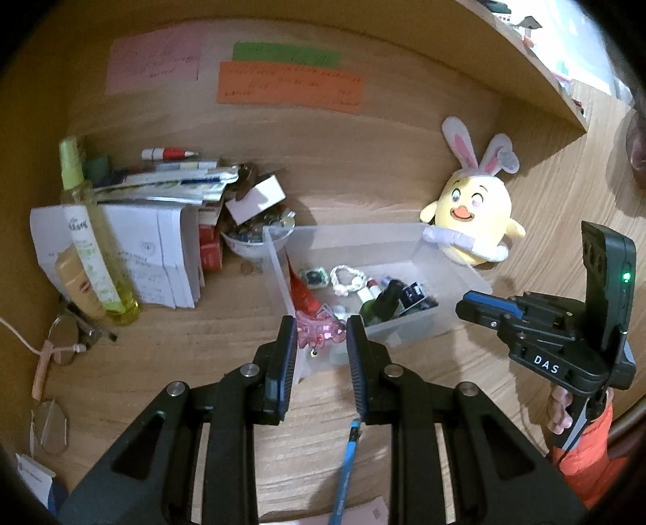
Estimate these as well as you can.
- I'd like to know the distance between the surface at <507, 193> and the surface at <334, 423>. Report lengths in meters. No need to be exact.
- 0.45 m
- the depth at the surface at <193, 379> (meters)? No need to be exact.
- 0.20 m
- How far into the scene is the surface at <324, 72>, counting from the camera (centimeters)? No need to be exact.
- 28 cm
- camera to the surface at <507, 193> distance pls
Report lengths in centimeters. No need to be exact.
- 35 cm
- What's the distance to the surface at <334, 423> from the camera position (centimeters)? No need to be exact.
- 20 cm
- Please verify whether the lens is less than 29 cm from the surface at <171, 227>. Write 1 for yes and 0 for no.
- 1
